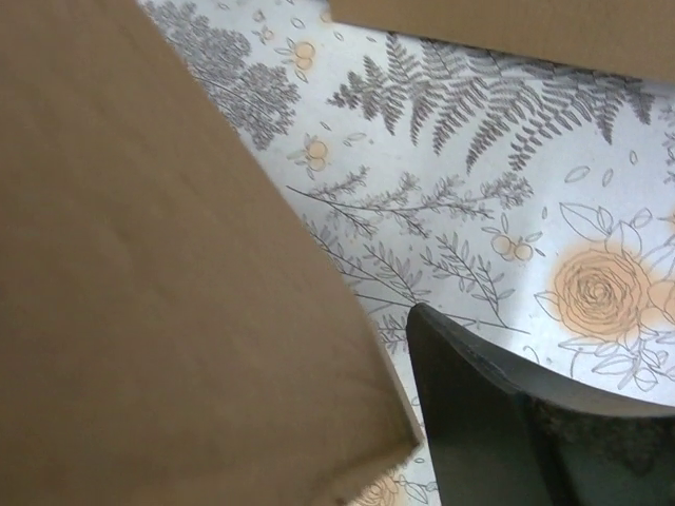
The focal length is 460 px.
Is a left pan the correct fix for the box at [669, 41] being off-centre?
no
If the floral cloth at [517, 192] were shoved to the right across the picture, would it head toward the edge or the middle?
the edge
